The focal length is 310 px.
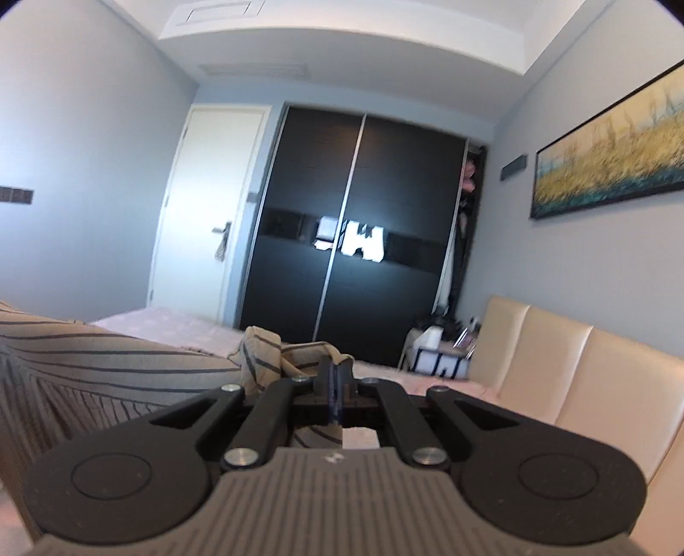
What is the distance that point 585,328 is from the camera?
0.761 metres

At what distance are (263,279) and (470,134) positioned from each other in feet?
6.914

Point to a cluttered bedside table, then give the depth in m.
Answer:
(440, 350), 1.734 m

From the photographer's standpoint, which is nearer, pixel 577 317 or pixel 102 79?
pixel 577 317

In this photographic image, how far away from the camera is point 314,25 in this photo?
1467 millimetres

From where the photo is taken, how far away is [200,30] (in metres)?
1.539

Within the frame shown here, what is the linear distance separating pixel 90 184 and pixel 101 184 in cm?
11.6

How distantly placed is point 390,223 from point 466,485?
2.483 m

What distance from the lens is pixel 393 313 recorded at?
2.478m

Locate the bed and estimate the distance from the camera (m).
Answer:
[170,324], 1.506 m

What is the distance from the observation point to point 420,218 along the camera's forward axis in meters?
2.413

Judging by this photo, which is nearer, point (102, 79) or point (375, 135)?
point (102, 79)

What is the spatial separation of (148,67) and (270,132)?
1235mm

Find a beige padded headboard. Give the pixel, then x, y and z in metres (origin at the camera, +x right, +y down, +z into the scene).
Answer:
(576,372), at (0.725, 0.264, 0.739)

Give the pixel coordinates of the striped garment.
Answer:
(107, 367)

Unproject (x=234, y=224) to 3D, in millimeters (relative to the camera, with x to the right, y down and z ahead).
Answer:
(-865, -511, 2559)

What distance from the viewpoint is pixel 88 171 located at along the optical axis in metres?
1.595

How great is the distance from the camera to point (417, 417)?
0.072m

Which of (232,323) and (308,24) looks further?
(232,323)

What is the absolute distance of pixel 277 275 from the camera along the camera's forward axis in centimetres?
258.7

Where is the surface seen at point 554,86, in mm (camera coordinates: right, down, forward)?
(1157, -1057, 1150)
